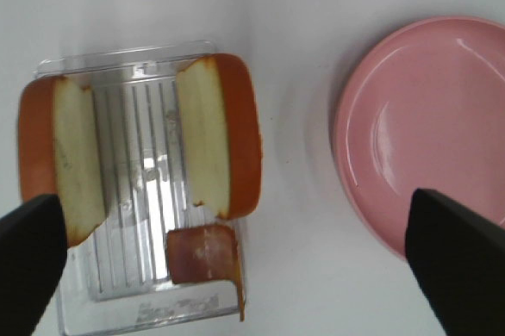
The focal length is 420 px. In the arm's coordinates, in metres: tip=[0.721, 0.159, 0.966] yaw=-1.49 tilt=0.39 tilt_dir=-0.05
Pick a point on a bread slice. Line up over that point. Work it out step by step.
Bread slice: pixel (221, 138)
Spot straight below the gripper: (220, 172)
Gap right in the picture ~ 0.001 m
Gap up in the picture ~ 0.019 m
Picture right, in the arm's axes = (cos(yaw), sin(yaw)) = (cos(-1.49), sin(-1.49)) = (0.081, -0.997)
Picture up, in the arm's axes = (-sin(yaw), cos(yaw)) = (0.997, 0.081)
Move = gap right * picture right + gap up * picture up = 0.001 * (0.081, -0.997) + 0.019 * (0.997, 0.081) = (0.019, 0.001) m
New position = tip + move = (0.721, 0.159) + (0.019, 0.001) = (0.740, 0.160) m
Distance to move = sqrt(0.019**2 + 0.001**2) = 0.019 m
Already lined up (within 0.02 m)? 0.019 < 0.02, so yes
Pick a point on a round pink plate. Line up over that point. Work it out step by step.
Round pink plate: pixel (424, 120)
Spot straight below the gripper: (220, 172)
Gap right in the picture ~ 0.181 m
Gap up in the picture ~ 0.032 m
Picture right, in the arm's axes = (cos(yaw), sin(yaw)) = (cos(-1.49), sin(-1.49)) = (0.081, -0.997)
Picture up, in the arm's axes = (-sin(yaw), cos(yaw)) = (0.997, 0.081)
Move = gap right * picture right + gap up * picture up = 0.181 * (0.081, -0.997) + 0.032 * (0.997, 0.081) = (0.047, -0.178) m
New position = tip + move = (0.721, 0.159) + (0.047, -0.178) = (0.768, -0.019) m
Distance to move = sqrt(0.047**2 + (-0.178)**2) = 0.184 m
Already lined up (within 0.02 m)? 0.184 >= 0.02, so no
